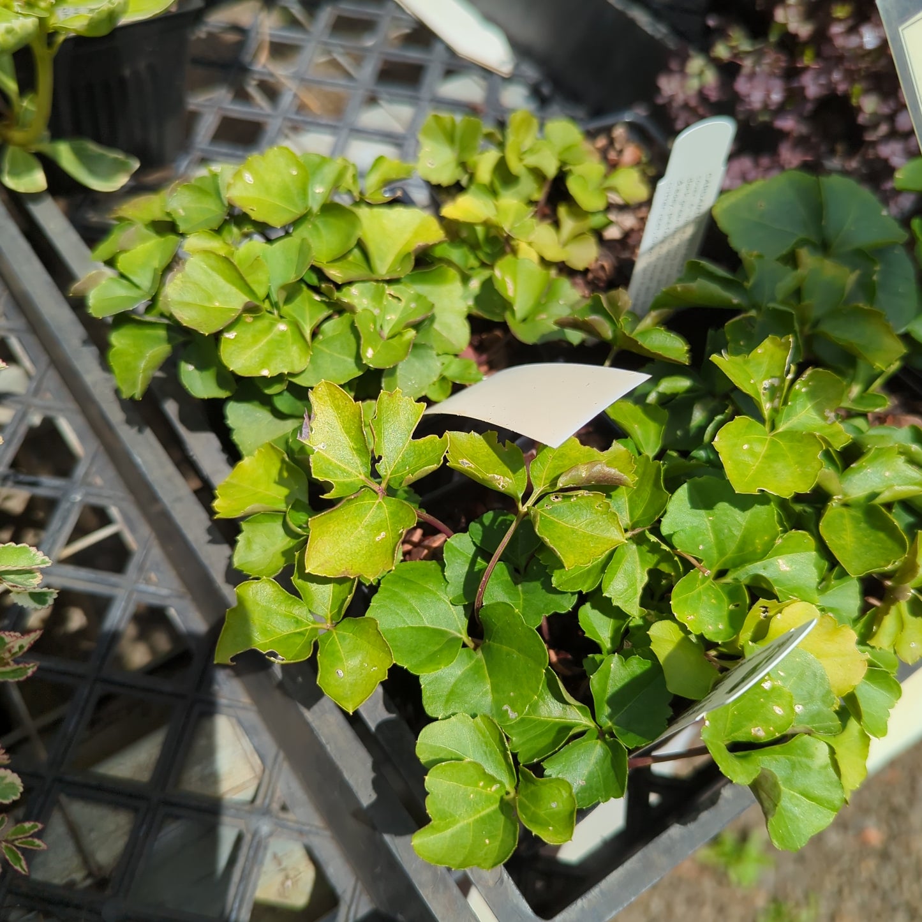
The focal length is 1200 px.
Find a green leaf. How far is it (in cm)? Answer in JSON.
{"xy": [490, 671], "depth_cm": 31.6}
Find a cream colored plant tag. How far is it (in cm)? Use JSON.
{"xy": [542, 397], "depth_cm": 32.4}
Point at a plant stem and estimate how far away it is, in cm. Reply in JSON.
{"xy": [496, 561], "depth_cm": 32.4}
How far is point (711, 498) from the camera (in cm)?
33.4
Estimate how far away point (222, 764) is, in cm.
38.2
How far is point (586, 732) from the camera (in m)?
0.317
